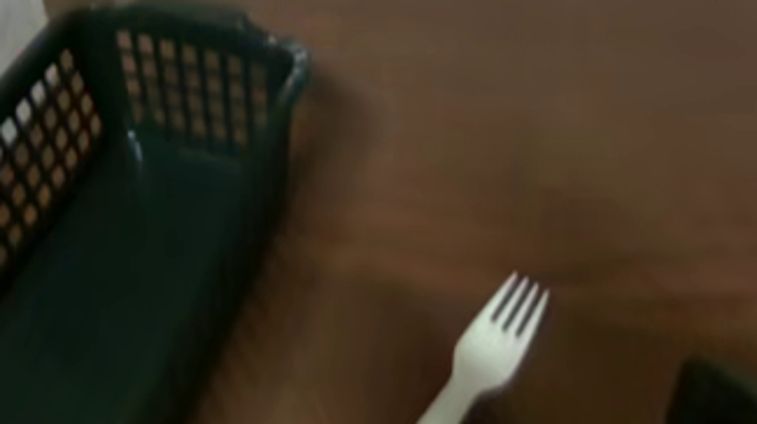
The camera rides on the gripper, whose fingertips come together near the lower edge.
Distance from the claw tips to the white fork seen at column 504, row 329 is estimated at 10 inches.
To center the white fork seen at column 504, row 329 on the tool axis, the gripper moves 3 inches right and 6 inches down.
